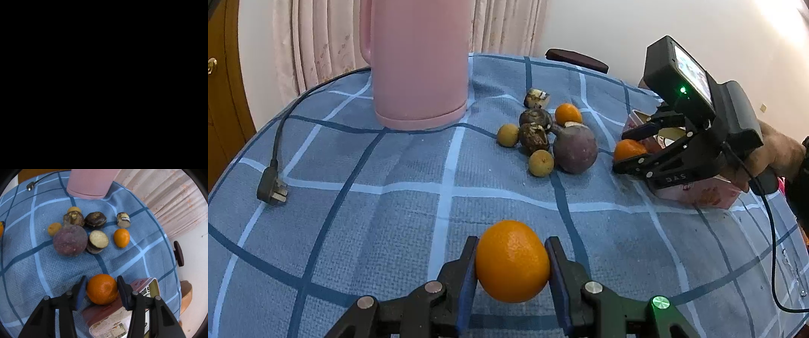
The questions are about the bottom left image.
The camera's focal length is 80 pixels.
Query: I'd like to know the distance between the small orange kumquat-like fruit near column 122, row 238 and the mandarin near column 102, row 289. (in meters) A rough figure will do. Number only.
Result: 0.10
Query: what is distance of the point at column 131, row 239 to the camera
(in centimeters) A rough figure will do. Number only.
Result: 19
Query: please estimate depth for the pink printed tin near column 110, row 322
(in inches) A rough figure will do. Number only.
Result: 5
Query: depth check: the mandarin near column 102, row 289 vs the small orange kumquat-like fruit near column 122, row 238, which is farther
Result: small orange kumquat-like fruit
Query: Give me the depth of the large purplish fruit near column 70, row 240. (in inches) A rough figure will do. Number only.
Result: 3
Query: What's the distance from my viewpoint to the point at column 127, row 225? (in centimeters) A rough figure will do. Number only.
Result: 18
